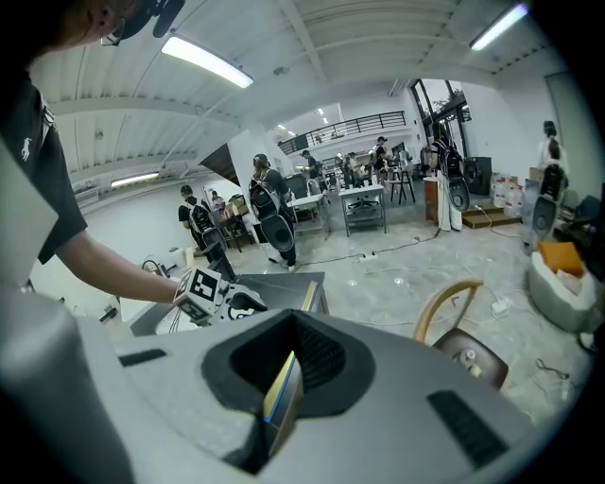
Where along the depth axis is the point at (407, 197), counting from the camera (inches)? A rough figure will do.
100in, roughly.

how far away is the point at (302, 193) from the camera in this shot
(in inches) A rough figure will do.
110in or so.

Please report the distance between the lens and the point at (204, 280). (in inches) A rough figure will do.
10in or so.

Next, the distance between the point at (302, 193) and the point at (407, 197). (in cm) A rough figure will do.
Just about 228cm.

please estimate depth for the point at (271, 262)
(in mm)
2340mm.

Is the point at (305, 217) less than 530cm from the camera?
yep

